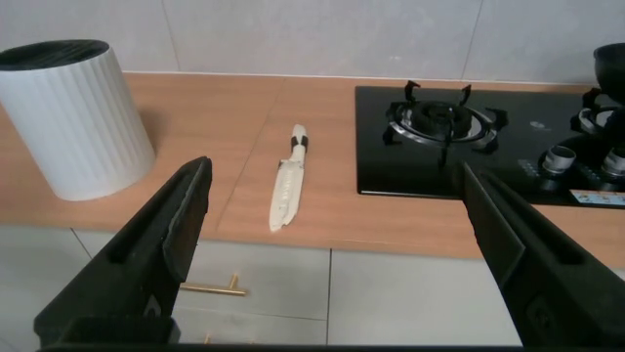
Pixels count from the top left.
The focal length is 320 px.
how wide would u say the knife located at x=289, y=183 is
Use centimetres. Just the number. 3.6
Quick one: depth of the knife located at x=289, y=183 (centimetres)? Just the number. 44.8
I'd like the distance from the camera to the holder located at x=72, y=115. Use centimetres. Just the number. 41.2
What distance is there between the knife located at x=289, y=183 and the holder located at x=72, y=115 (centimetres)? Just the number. 29.6
